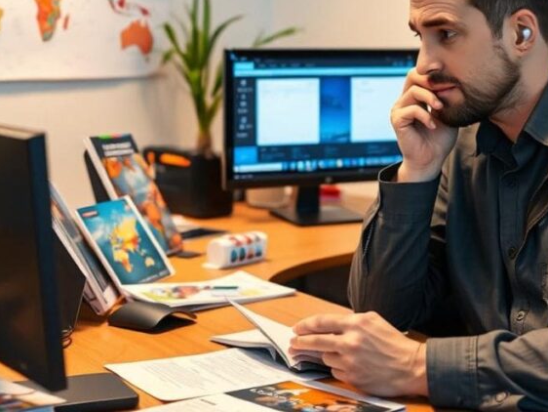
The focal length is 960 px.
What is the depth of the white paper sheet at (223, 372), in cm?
147.9
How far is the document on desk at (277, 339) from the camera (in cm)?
156.1
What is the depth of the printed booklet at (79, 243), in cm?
186.2
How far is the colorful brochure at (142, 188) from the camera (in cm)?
232.4
